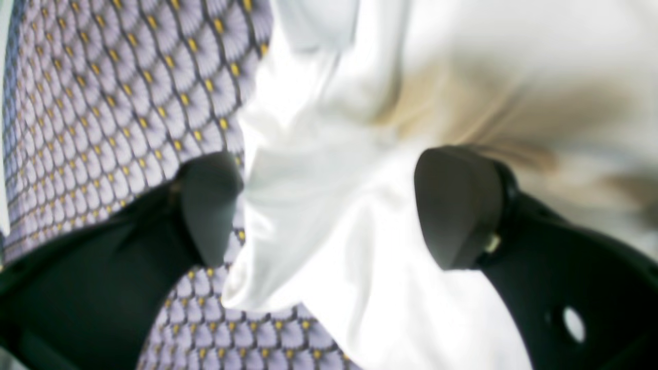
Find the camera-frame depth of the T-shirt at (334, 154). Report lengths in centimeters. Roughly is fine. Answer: 17
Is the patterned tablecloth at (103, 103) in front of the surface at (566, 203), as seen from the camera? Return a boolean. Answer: False
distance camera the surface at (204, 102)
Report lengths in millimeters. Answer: 212
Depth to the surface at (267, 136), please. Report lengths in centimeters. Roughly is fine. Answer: 19
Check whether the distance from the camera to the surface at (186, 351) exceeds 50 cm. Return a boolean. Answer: False
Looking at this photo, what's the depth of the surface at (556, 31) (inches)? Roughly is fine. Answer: 5
